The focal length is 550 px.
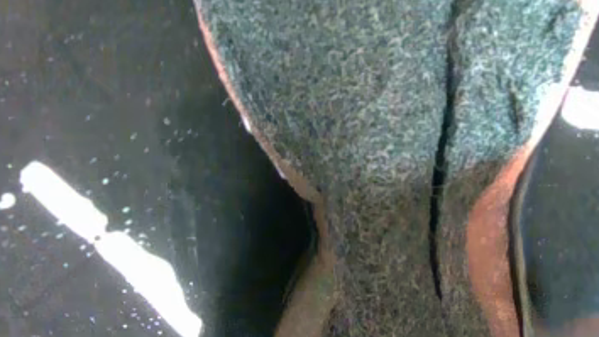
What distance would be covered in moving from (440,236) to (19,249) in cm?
7.5

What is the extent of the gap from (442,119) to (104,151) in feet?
0.188

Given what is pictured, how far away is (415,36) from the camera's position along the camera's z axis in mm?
66

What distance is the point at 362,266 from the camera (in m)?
0.073

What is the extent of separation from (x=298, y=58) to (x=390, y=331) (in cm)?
3.8

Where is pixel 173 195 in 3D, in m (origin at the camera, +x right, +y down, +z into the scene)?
(-0.021, 0.005, 0.098)

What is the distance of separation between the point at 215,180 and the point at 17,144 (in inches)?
1.26

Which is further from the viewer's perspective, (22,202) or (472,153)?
(22,202)

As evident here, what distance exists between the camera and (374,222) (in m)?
0.072

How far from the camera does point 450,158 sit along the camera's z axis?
0.231ft

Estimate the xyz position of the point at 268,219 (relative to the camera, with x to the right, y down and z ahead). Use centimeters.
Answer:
(-0.5, 0.9, 9.8)

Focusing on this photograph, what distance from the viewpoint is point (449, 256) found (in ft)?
0.239

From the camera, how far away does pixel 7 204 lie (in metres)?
0.102

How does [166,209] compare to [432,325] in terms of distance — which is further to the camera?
[166,209]

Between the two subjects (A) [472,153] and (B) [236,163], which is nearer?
(A) [472,153]

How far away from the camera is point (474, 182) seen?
0.236 ft

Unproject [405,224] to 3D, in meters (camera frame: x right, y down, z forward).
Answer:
(0.014, 0.007, 0.072)

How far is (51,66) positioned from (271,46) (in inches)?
1.62

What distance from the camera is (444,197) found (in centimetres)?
7.2

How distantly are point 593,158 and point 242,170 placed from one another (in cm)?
6.0

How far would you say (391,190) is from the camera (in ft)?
0.235
